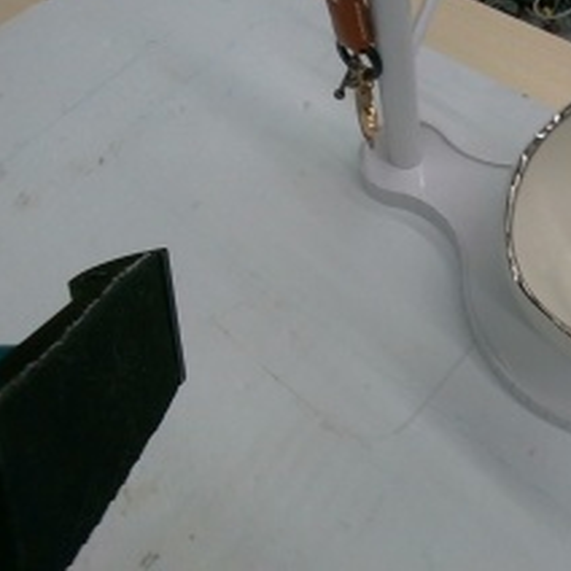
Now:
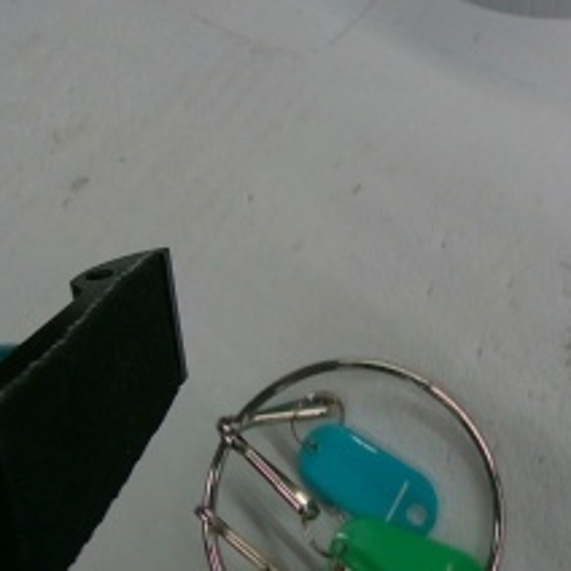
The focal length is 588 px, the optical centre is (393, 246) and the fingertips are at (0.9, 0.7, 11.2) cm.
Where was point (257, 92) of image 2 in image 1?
[325, 479]
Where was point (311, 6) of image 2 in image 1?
[378, 382]
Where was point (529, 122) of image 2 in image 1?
out of view
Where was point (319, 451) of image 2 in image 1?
out of view
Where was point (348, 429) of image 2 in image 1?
out of view
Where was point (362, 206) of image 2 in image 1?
out of view
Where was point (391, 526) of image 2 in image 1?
out of view
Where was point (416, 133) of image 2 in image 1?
[475, 560]
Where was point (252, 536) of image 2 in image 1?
out of view
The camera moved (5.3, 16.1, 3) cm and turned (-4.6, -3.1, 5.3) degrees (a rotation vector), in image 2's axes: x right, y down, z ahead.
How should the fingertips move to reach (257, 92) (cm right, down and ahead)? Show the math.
Same point in image 1: (325, 479)
Lens distortion: small
Corrected for the turn = (325, 479) rotated by (4.6, 3.1, -5.3) degrees = (377, 429)
Parallax in y = 429 − 92 = 337 px
Pixels from centre = 429 − 246 = 183 px
Depth = (focal length × move down − pixels from centre × move ahead) ÷ parallax = (588 × 16.1 − 183 × 3) ÷ 337 = (9466.8 − 549) ÷ 337 = 8917.8 ÷ 337 = 26.5 cm
Right of the camera = (x − centre x) × depth ÷ focal length = (257 − 393) × 26.5 ÷ 588 = -6.1 cm
Down from the camera = (y − centre y) × depth ÷ focal length = (92 − 246) × 26.5 ÷ 588 = -6.9 cm
Offset = (right, down, depth) − fingertips = (-6.1, -6.9, 26.5) − (0.9, 0.7, 11.2) = (-7.0, -7.6, 15.3) cm
Between the fingers? no
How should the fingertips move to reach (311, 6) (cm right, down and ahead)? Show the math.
Same point in image 1: (378, 382)
Lens distortion: small
Corrected for the turn = (378, 382) rotated by (4.6, 3.1, -5.3) degrees = (420, 333)
Parallax in y = 333 − 6 = 327 px
Pixels from centre = 333 − 246 = 87 px
Depth = (focal length × move down − pixels from centre × move ahead) ÷ parallax = (588 × 16.1 − 87 × 3) ÷ 327 = (9466.8 − 261) ÷ 327 = 9205.8 ÷ 327 = 28.2 cm
Right of the camera = (x − centre x) × depth ÷ focal length = (311 − 393) × 28.2 ÷ 588 = -3.9 cm
Down from the camera = (y − centre y) × depth ÷ focal length = (6 − 246) × 28.2 ÷ 588 = -11.5 cm
Offset = (right, down, depth) − fingertips = (-3.9, -11.5, 28.2) − (0.9, 0.7, 11.2) = (-4.8, -12.2, 17.0) cm
Between the fingers? no
